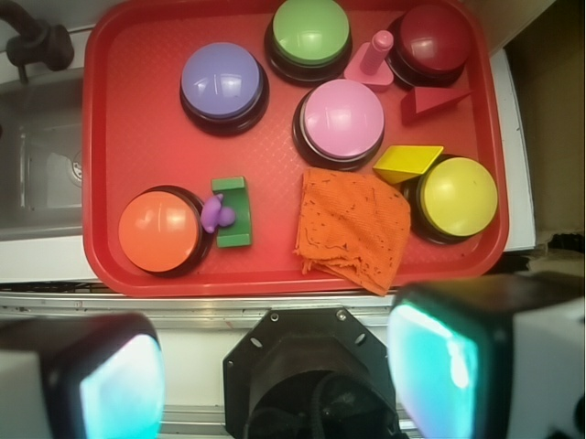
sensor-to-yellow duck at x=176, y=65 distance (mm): No yellow duck in this image
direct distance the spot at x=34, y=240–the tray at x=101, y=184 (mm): 90
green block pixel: x=242, y=212
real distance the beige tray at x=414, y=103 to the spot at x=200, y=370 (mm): No beige tray in this image
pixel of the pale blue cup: Pale blue cup not found
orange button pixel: x=158, y=230
